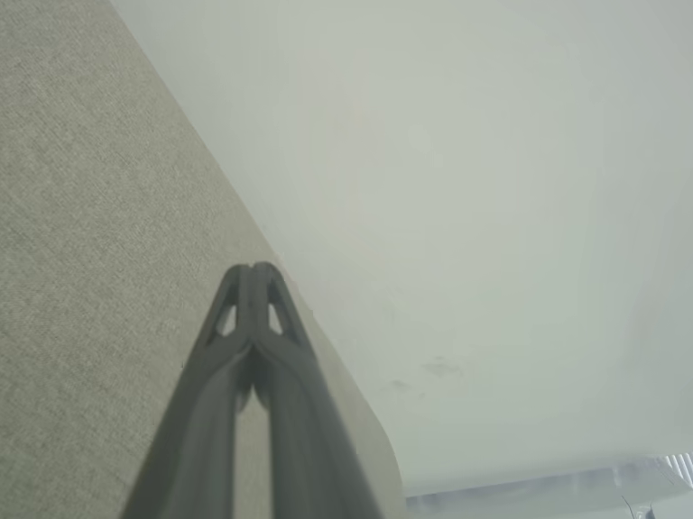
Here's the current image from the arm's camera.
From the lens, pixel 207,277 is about 31 centimeters away.
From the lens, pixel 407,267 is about 76 centimeters away.
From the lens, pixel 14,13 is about 21 centimeters away.
